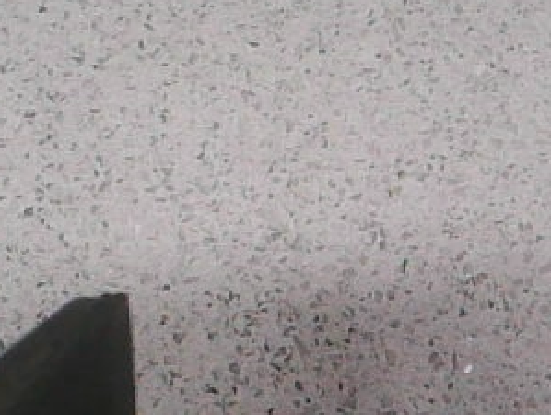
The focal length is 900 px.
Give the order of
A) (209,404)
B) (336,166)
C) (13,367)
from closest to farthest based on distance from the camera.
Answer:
(13,367), (209,404), (336,166)

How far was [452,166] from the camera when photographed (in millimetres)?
255

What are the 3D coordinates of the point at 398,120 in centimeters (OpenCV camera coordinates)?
(3.6, -2.5, 26.1)

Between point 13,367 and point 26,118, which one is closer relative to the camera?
point 13,367

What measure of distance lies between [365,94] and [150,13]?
0.233 feet

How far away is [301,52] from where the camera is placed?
0.887ft

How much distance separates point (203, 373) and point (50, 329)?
136mm

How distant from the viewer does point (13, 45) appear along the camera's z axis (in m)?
0.275

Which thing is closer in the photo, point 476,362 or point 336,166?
point 476,362

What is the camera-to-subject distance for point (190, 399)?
0.775 ft

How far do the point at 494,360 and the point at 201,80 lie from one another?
0.115m

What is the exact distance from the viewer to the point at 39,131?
265 mm

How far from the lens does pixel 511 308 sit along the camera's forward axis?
240 millimetres

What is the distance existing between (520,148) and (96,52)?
12.8 centimetres

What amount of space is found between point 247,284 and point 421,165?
60 millimetres

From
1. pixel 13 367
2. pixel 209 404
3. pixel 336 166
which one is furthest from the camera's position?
pixel 336 166

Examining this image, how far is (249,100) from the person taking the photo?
0.871 ft

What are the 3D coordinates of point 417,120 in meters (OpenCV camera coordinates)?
(0.041, -0.025, 0.261)

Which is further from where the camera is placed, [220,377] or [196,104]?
[196,104]

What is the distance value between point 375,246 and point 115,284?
0.230ft

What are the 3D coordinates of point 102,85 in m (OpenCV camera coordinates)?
(-0.050, -0.036, 0.269)

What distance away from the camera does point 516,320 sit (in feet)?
0.785

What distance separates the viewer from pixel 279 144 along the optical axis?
26.0 cm
